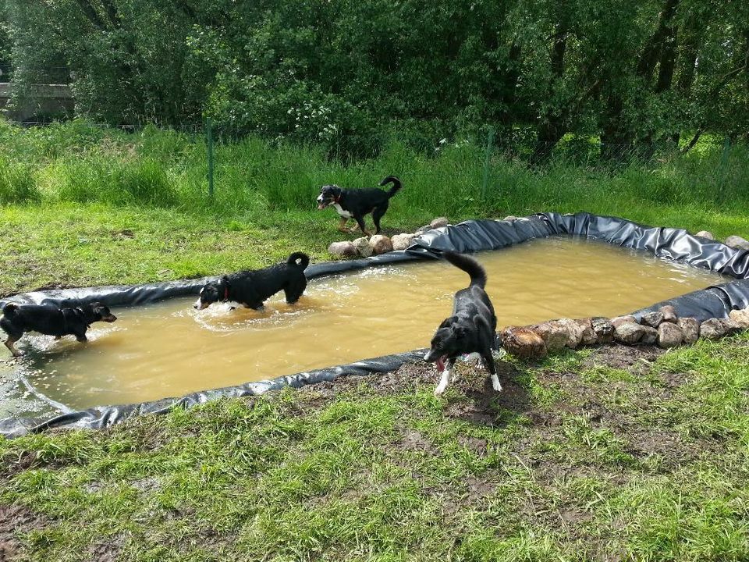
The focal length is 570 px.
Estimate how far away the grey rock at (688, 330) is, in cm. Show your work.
Opposite edges: (688, 317), (688, 343)
Physical span ~ 25.6 cm
Apparent span = 343 - 317 = 26 px
Depth = focal length * physical span / apparent span = 570 * 25.6 / 26 = 561.2 cm
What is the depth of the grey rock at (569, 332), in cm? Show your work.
Opposite edges: (564, 318), (575, 348)
Physical span ~ 30.2 cm
Apparent span = sqrt((575 - 564)**2 + (348 - 318)**2) = 32 px
Depth = focal length * physical span / apparent span = 570 * 30.2 / 32 = 537.9 cm
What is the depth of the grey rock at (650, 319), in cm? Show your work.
Opposite edges: (640, 319), (663, 319)
Physical span ~ 22.4 cm
Apparent span = 663 - 640 = 23 px
Depth = focal length * physical span / apparent span = 570 * 22.4 / 23 = 555.1 cm
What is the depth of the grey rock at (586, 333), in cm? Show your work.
Opposite edges: (583, 318), (590, 345)
Physical span ~ 26.4 cm
Apparent span = sqrt((590 - 583)**2 + (345 - 318)**2) = 28 px
Depth = focal length * physical span / apparent span = 570 * 26.4 / 28 = 537.4 cm
